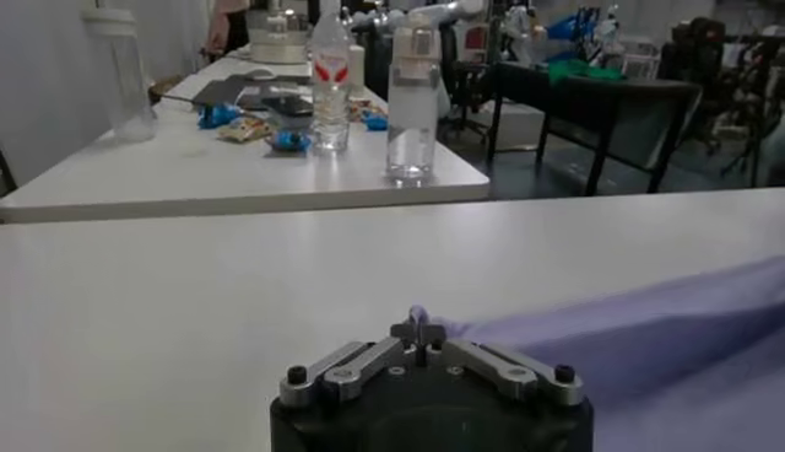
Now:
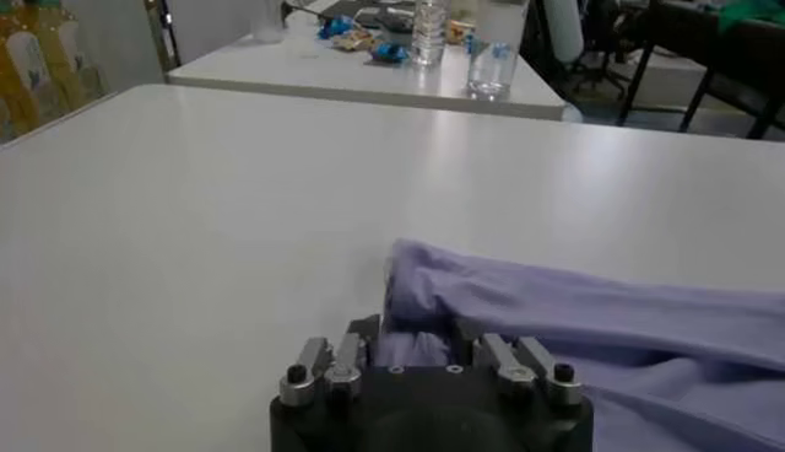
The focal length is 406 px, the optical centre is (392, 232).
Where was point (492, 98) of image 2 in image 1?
[419, 184]
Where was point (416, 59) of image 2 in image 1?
[320, 144]
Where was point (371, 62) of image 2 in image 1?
[271, 153]
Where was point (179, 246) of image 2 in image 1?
out of view
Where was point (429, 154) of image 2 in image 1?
[387, 273]
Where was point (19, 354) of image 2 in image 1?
out of view
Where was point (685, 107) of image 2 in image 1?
[535, 146]
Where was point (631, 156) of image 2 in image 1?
[579, 233]
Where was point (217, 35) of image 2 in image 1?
[56, 121]
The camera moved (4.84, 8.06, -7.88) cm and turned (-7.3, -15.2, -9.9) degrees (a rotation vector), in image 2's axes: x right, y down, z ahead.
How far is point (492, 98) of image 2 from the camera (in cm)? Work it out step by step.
In image 1: (419, 184)
Lens distortion: small
With the camera's turn undone = (419, 184) rotated by (7.3, 15.2, 9.9) degrees = (547, 142)
Disparity in x = 547 - 492 = 55 px
Pixels from centre = 547 - 392 = 155 px
Depth = (focal length · move right - pixels from centre · move ahead) / disparity = (406 · 4.84 - 155 · (-7.88)) / 55 = (1965.04 - (-1221.4)) / 55 = 3186.44 / 55 = 57.9 cm
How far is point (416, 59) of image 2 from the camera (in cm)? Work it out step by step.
In image 1: (320, 144)
Lens distortion: small
With the camera's turn undone = (320, 144) rotated by (7.3, 15.2, 9.9) degrees = (449, 87)
Disparity in x = 449 - 416 = 33 px
Pixels from centre = 449 - 392 = 57 px
Depth = (focal length · move right - pixels from centre · move ahead) / disparity = (406 · 4.84 - 57 · (-7.88)) / 33 = (1965.04 - (-449.16)) / 33 = 2414.2 / 33 = 73.2 cm
